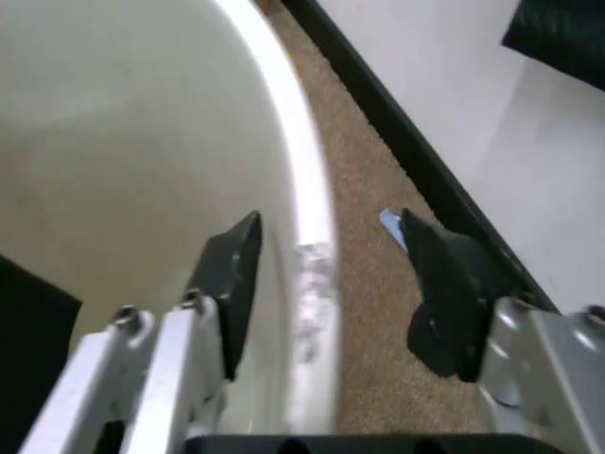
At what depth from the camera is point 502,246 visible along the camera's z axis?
351 mm

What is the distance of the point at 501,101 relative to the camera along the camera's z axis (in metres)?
0.29

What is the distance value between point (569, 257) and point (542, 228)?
29mm

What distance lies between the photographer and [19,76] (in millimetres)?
159

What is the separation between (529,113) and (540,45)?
70 millimetres

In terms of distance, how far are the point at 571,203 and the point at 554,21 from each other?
0.13m

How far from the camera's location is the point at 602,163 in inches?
9.37

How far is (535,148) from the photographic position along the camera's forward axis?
0.913 feet

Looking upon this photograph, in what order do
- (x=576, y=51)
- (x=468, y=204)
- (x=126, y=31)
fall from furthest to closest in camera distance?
(x=468, y=204) > (x=576, y=51) > (x=126, y=31)

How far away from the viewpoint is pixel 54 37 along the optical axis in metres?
0.15

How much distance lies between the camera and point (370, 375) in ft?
1.28

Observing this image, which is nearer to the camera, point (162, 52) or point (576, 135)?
point (162, 52)

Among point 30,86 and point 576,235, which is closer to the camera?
point 30,86

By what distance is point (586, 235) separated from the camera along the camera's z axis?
10.49 inches

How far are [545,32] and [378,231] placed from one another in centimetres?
28.6

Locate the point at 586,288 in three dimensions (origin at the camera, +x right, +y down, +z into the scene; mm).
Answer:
(268, 41, 284)

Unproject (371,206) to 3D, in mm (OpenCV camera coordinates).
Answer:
(111, -27, 477)

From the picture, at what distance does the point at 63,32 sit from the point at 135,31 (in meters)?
0.04

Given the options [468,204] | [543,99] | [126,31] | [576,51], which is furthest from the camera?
[468,204]

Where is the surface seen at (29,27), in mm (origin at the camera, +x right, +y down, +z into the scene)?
(-136, -77, 154)

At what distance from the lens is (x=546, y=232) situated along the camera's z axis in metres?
0.30

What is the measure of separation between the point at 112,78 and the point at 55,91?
32 millimetres

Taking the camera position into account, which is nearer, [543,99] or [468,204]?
[543,99]
